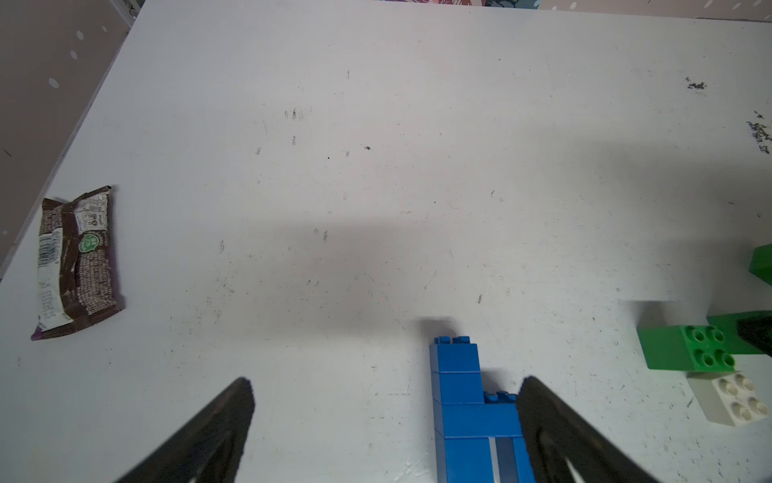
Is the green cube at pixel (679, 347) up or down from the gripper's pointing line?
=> For pointing at the green cube at pixel (679, 347), the required vertical shift in the gripper frame is down.
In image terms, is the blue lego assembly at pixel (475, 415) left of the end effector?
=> No
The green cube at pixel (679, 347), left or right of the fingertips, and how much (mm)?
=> 236 mm right to line up with the green cube at pixel (679, 347).
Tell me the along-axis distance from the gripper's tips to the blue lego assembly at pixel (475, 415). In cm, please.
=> 5.5 cm or so.
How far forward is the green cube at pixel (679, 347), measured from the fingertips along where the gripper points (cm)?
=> 9.2 cm forward.
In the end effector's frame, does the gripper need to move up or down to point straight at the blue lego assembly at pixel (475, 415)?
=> In the tool frame, the vertical direction toward the blue lego assembly at pixel (475, 415) is down.
